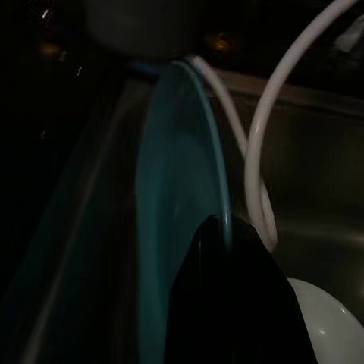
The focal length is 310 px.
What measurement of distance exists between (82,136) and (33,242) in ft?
0.275

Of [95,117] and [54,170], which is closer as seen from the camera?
[54,170]

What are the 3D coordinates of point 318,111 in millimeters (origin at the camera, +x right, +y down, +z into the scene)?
(141, -73, 307)

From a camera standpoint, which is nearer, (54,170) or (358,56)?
(54,170)

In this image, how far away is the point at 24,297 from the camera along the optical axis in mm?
142

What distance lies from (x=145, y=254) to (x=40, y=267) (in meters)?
0.092

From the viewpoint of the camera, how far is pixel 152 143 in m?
0.216

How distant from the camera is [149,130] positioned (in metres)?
0.215

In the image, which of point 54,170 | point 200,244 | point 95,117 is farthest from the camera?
point 95,117

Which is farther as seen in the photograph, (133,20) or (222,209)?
(133,20)

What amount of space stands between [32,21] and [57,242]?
0.705ft

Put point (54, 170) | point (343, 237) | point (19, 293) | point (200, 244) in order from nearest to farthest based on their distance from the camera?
point (200, 244) < point (19, 293) < point (54, 170) < point (343, 237)

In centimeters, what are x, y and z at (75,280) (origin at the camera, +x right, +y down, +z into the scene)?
(-6.1, 5.6, 17.8)

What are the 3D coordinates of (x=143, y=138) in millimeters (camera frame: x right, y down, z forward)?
(-27, -32, 222)

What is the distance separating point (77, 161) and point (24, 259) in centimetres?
7.4

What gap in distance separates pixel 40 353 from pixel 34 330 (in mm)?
10

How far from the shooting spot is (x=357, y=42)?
32.6cm

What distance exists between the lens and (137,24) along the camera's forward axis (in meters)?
0.268

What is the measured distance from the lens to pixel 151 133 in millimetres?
214

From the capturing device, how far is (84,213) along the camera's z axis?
19.4 centimetres

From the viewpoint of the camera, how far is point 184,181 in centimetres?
18.2

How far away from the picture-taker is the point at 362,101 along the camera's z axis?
0.316 metres
